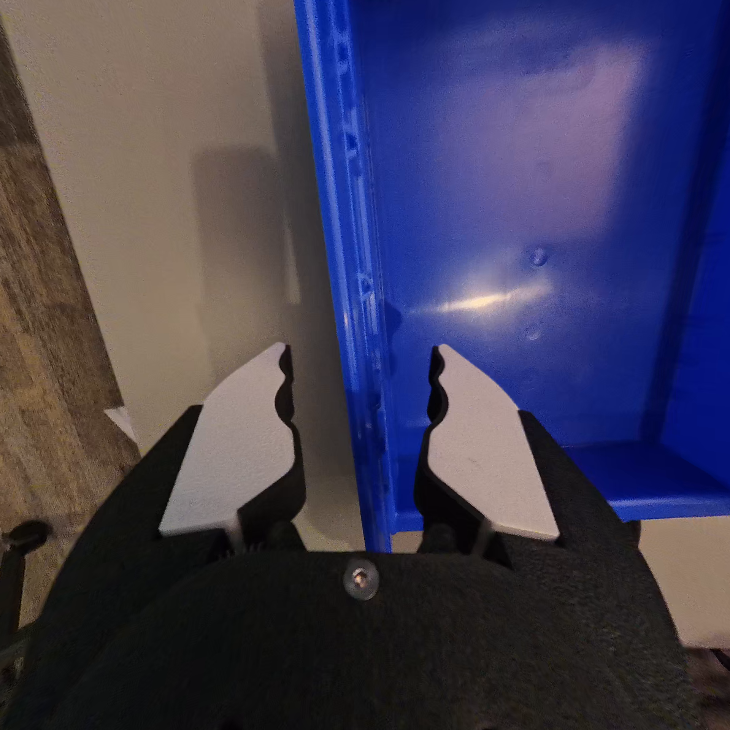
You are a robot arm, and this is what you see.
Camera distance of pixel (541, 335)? 7.6in.
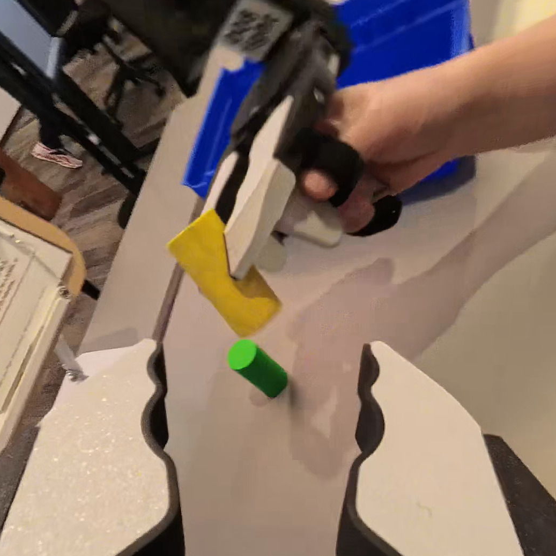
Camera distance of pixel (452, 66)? 11.5in.
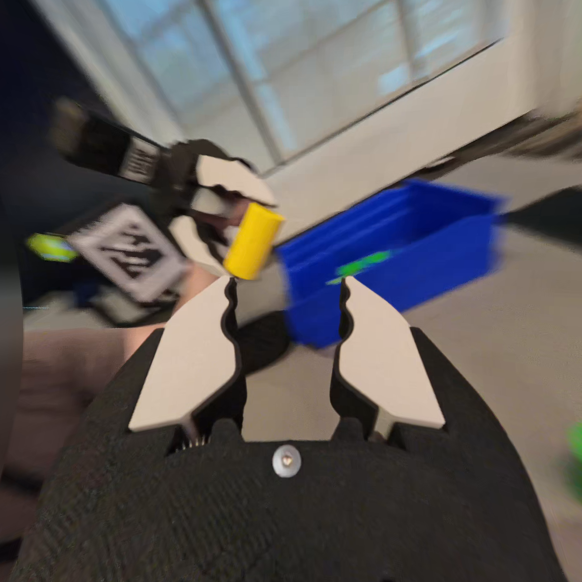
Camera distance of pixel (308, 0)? 80.1in.
